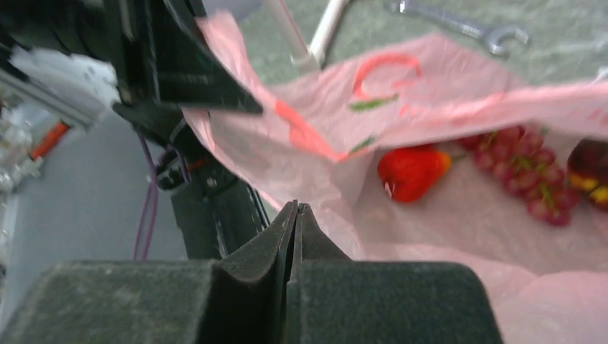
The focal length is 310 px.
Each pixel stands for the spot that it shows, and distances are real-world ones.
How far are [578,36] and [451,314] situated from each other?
1.571ft

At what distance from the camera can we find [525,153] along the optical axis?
0.305 meters

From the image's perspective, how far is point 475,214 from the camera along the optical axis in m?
0.322

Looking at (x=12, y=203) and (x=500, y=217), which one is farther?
(x=12, y=203)

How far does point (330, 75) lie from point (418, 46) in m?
0.096

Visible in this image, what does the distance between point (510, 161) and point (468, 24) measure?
8.87 inches

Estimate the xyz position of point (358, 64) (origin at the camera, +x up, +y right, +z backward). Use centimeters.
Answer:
(10.0, 4.6, -29.1)

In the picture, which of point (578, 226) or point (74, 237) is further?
point (74, 237)

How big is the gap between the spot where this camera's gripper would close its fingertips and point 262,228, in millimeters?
274

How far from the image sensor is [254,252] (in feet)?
0.282

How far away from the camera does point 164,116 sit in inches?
15.46

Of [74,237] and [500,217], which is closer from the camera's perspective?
[500,217]

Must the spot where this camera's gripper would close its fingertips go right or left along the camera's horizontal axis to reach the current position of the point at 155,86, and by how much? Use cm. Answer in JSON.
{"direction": "left", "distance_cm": 11.3}

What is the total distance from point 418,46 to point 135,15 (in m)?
0.246

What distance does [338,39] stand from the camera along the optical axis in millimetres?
508

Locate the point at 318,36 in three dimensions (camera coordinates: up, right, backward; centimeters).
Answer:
(21.2, 1.4, -48.9)

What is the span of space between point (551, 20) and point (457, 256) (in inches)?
12.59

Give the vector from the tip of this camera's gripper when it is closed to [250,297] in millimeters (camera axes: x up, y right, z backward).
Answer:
(0, -3, 103)

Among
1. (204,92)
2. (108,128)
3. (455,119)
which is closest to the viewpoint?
(455,119)

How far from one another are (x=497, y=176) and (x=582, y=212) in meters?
0.078

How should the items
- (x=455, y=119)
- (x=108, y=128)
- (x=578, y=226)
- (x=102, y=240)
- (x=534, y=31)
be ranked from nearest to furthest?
(x=455, y=119) < (x=578, y=226) < (x=534, y=31) < (x=102, y=240) < (x=108, y=128)

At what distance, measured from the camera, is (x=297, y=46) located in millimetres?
429

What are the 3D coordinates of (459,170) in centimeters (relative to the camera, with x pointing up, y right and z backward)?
(0.0, 16.8, -34.6)

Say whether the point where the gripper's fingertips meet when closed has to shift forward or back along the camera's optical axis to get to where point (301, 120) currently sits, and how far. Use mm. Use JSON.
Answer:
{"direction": "forward", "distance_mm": 86}

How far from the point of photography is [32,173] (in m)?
0.681

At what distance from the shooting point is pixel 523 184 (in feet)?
0.966

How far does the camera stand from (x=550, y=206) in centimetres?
28.2
